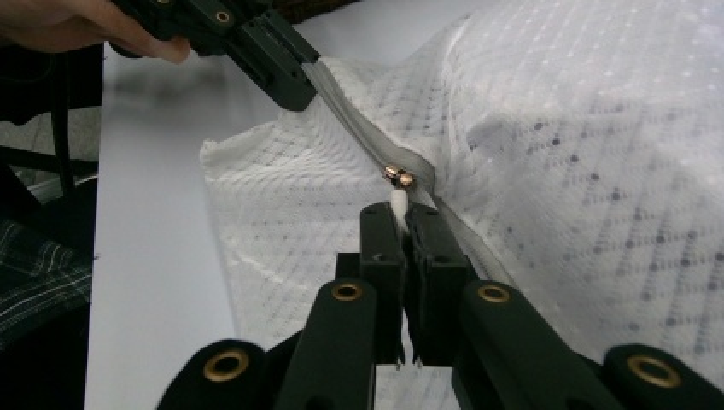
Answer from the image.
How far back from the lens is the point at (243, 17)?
6.6 in

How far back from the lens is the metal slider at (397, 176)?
4.8 in

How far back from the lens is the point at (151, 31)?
6.3 in

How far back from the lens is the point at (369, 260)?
2.9 in

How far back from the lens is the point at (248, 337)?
6.2 in

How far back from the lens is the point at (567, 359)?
2.0 in

